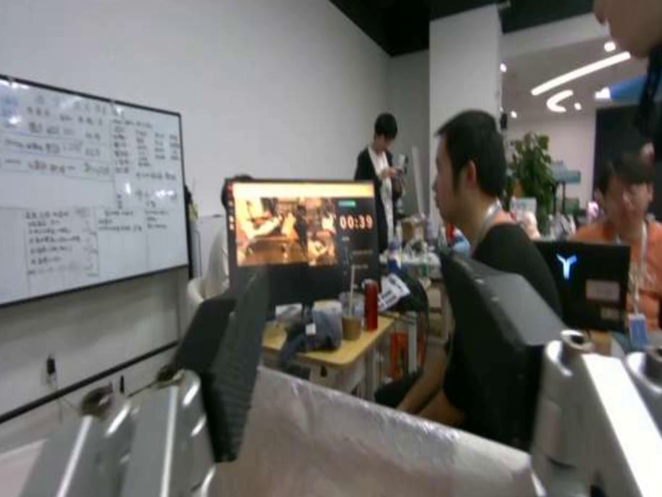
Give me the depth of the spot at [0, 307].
1.73 m
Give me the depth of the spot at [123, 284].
2.48 m
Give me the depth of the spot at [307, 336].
1.21 m
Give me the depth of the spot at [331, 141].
4.85 m
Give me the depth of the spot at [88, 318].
2.27 m
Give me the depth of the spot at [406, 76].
6.17 m
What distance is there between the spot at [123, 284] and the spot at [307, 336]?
1.89 m
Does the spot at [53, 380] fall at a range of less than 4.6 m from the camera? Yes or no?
yes
